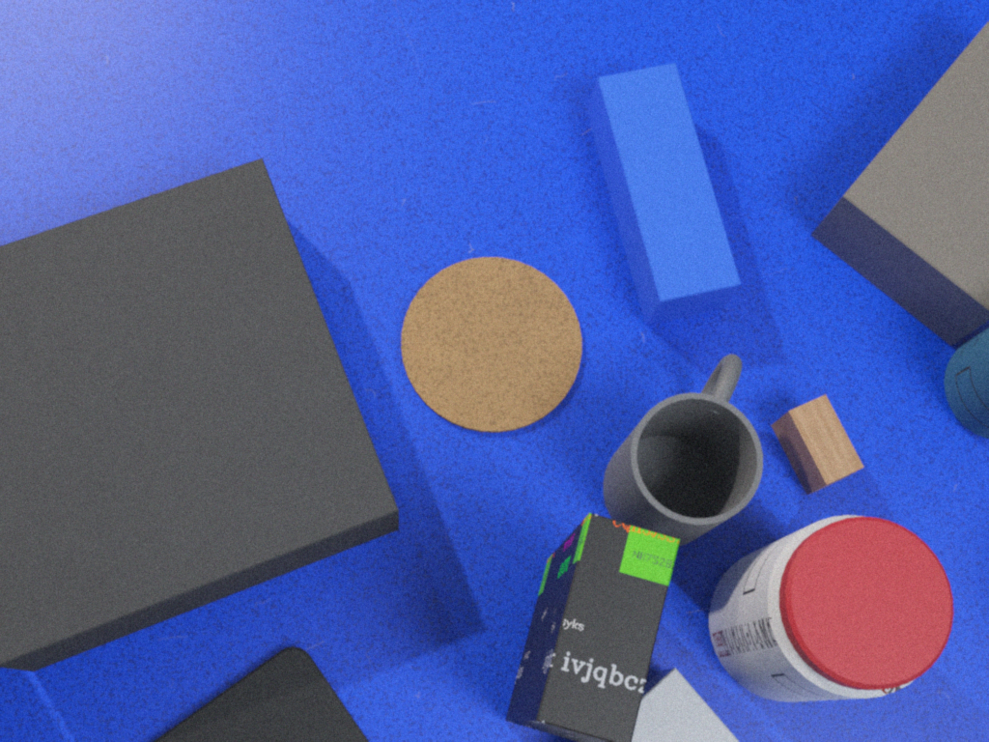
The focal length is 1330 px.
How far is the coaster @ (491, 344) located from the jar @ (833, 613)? Close to 25.5 centimeters.
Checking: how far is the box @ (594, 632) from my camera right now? It's 55.0 centimeters away.
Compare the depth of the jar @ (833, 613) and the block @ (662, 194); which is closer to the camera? The jar sits closer.
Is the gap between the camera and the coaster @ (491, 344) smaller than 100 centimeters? yep
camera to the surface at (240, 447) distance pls Around 66.0 centimeters.
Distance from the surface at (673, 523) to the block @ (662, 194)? They're about 19.1 centimeters apart.
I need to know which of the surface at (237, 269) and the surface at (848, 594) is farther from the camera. I'd go with the surface at (237, 269).
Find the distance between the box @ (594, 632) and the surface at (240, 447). 21.2 centimeters
